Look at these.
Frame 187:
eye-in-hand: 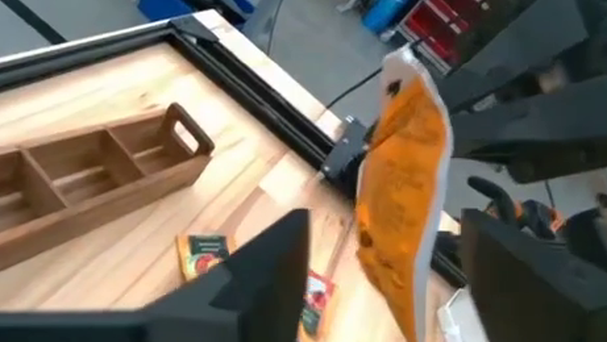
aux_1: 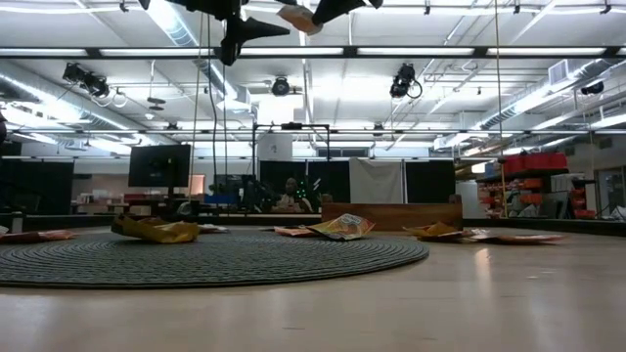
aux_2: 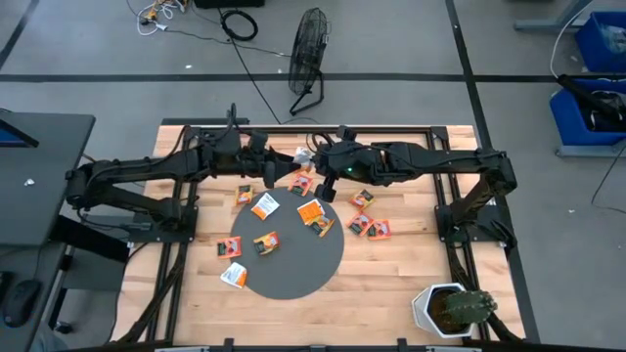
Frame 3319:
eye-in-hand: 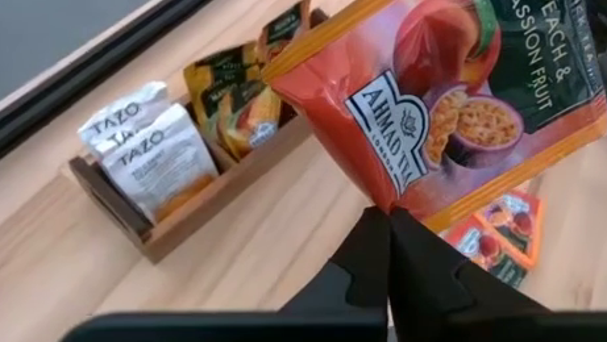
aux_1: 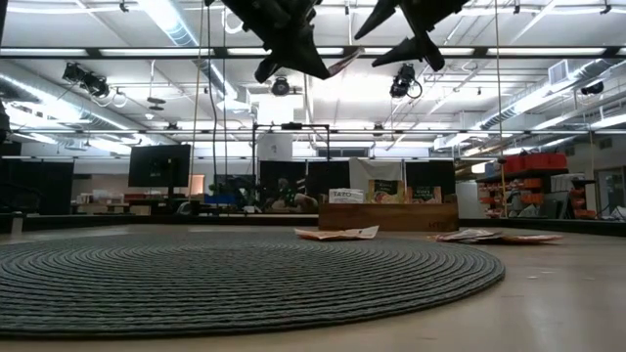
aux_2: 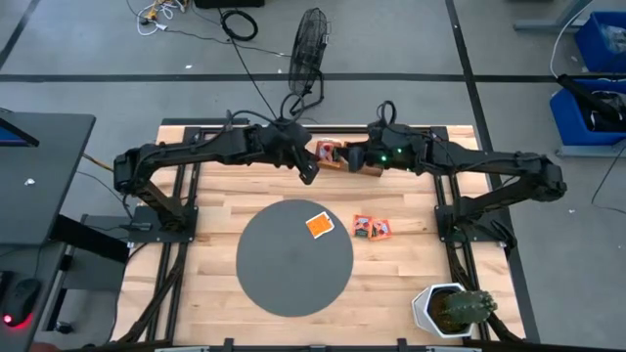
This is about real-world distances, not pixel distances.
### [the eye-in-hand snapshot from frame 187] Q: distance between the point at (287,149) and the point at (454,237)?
~296mm.

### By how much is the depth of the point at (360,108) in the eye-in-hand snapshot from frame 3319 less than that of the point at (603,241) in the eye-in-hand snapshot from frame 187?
70mm.

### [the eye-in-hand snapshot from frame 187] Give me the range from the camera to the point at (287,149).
~668mm.

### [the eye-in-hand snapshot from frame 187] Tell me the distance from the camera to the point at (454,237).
~654mm.

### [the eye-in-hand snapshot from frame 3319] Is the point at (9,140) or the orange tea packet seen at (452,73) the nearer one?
The orange tea packet seen at (452,73).

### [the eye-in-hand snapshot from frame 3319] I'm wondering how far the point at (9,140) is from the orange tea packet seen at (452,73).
~359mm.

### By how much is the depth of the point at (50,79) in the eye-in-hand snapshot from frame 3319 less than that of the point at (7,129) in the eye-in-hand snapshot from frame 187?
64mm.

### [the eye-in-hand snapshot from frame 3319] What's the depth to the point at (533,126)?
~104mm.

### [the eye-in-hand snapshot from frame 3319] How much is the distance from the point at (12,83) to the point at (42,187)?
~1176mm.

